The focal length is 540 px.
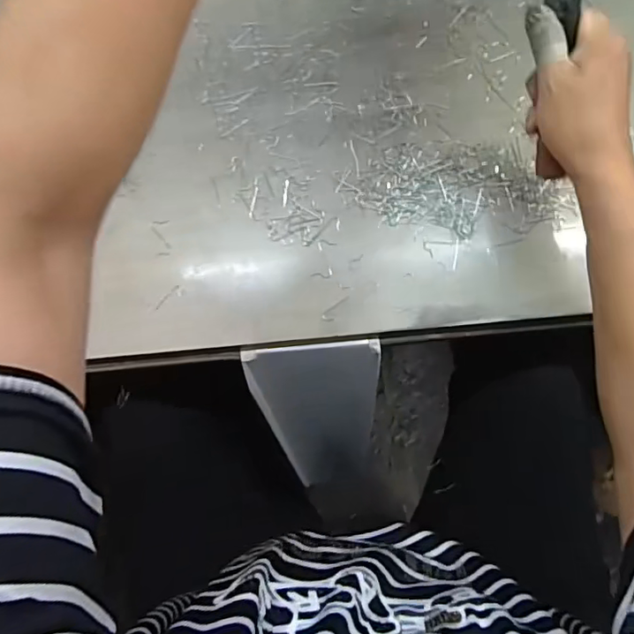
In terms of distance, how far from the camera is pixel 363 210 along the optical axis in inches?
18.45

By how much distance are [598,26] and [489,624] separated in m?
0.374

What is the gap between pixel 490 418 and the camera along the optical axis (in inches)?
20.12

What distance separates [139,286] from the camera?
18.30 inches

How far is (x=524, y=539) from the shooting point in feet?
1.524

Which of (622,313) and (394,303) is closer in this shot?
(622,313)

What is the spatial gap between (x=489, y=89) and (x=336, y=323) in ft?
0.859

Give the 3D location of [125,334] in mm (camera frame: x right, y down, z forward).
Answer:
(-142, 11, 431)

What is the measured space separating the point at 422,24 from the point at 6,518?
0.509 metres

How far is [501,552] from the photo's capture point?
0.464 metres

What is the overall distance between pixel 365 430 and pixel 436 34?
0.384 metres

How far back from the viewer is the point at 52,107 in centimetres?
21.1

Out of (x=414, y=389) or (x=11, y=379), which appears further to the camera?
(x=414, y=389)

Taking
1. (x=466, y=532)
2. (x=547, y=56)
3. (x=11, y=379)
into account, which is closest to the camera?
(x=11, y=379)

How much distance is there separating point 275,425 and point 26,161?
13.46 inches

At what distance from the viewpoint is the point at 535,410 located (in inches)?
19.51

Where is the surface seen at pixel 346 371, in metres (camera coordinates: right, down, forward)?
(0.029, 0.046, 0.475)

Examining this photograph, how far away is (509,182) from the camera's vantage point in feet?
1.483

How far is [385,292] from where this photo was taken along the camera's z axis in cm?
45.2

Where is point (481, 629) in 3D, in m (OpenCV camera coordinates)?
(0.094, 0.174, 0.301)

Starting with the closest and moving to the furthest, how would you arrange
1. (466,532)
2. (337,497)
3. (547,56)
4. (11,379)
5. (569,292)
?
(11,379) → (547,56) → (569,292) → (466,532) → (337,497)

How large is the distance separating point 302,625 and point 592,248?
0.293 meters

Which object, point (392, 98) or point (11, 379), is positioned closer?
point (11, 379)
